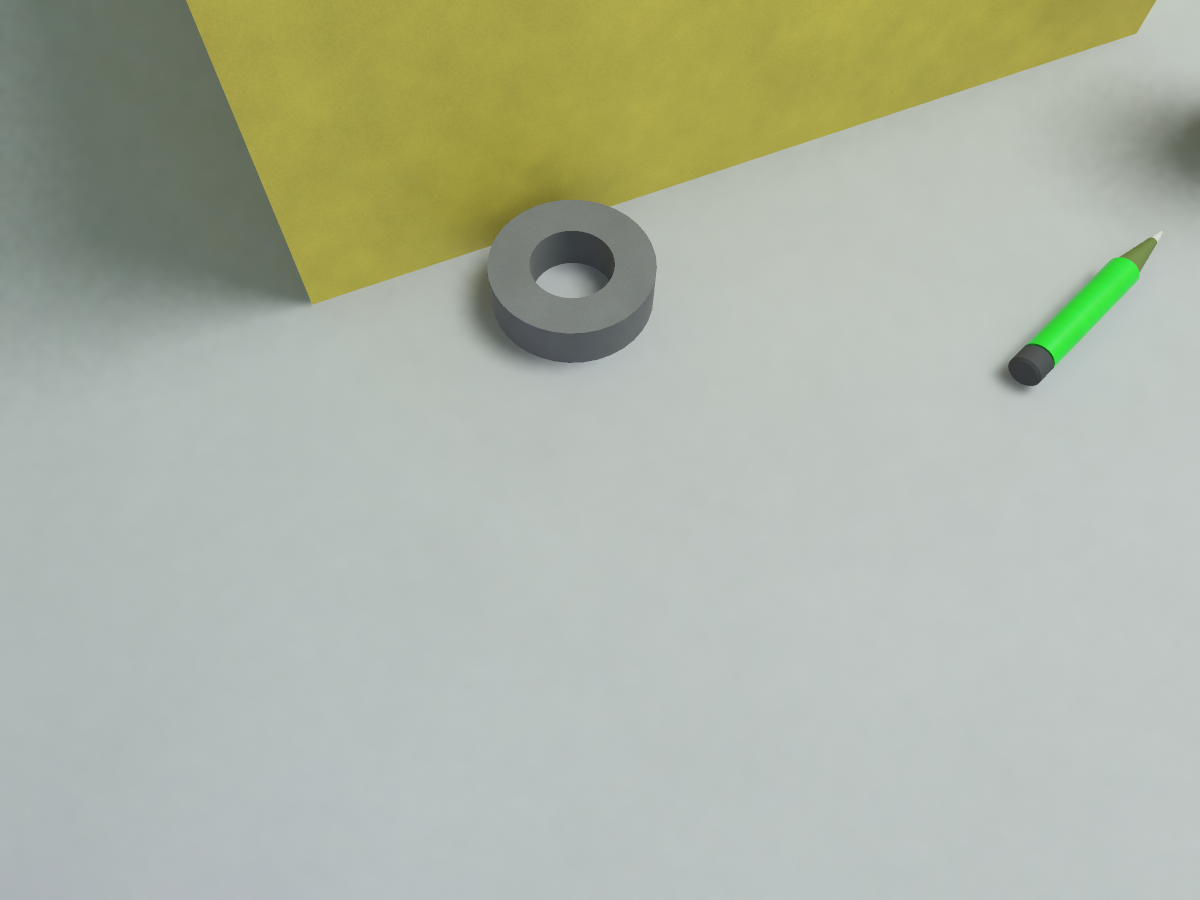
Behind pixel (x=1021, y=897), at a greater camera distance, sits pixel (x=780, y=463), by 2.6 inches.
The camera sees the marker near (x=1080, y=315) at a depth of 13.9 inches.
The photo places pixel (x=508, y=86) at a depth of 12.5 inches.
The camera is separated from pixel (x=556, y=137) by 13.7 inches.
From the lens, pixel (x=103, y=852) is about 10.8 inches away.
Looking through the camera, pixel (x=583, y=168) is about 14.4 inches away.
